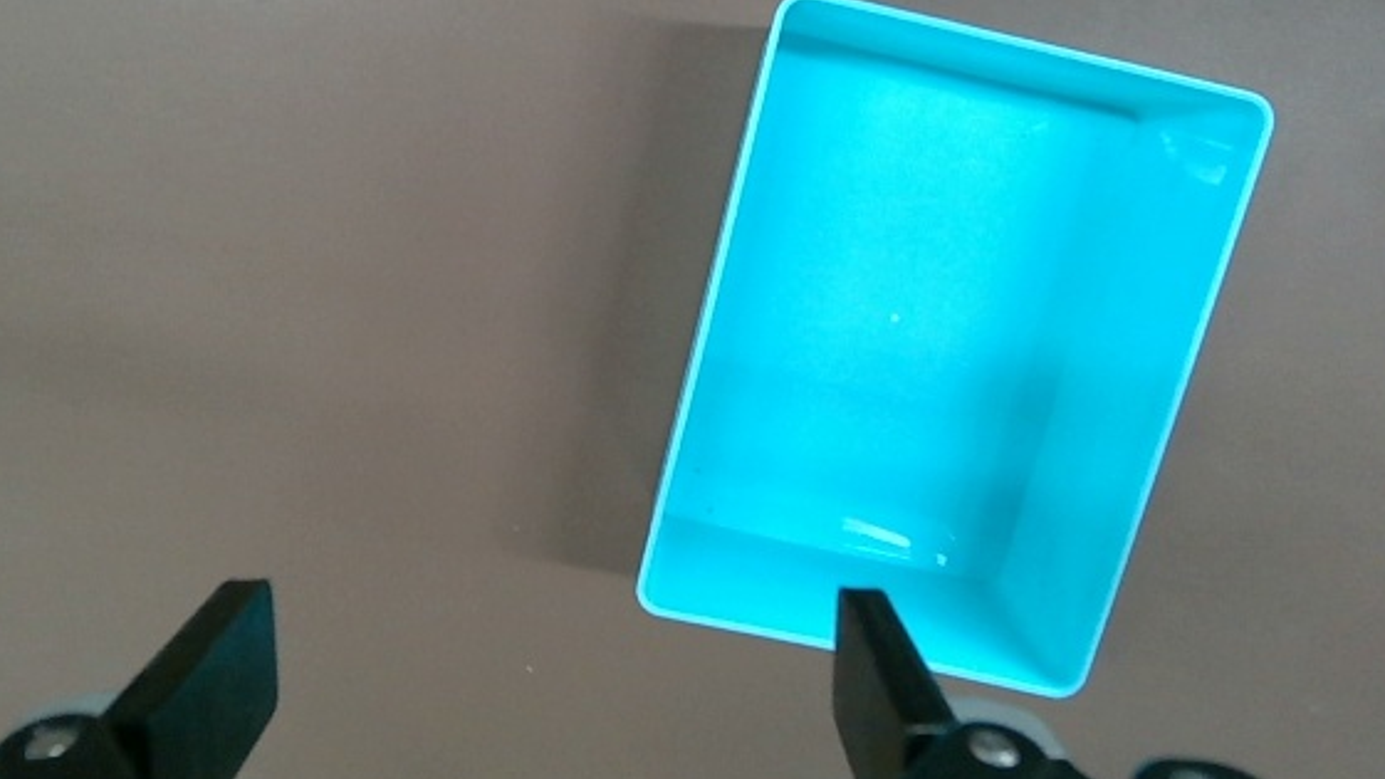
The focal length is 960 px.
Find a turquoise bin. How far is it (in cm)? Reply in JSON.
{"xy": [943, 335], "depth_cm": 56.7}
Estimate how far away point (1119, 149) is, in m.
0.546
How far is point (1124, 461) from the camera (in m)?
0.497
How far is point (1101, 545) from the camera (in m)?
0.497
